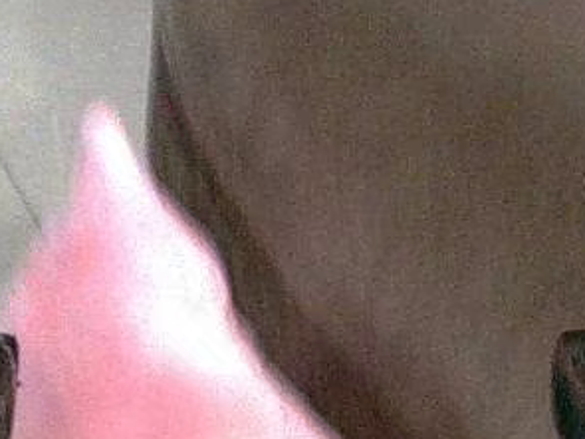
Depth to pixel (298, 183), please. No need to be exact. Reply in plain English.

I'd say 340 mm.

Depth to pixel (36, 142), please. No need to be exact. Reply in plain English.

I'd say 900 mm.

Depth to pixel (357, 247), please. No need to be exact. Reply in plain English.

I'd say 315 mm.

Depth to pixel (114, 346), please. No need to be exact. Reply in plain English.

I'd say 287 mm.

Depth to pixel (468, 38), please. No need to be exact. Reply in plain English.

I'd say 374 mm.

Depth to pixel (383, 20), please. No need to be exact. Reply in plain English.

I'd say 383 mm.

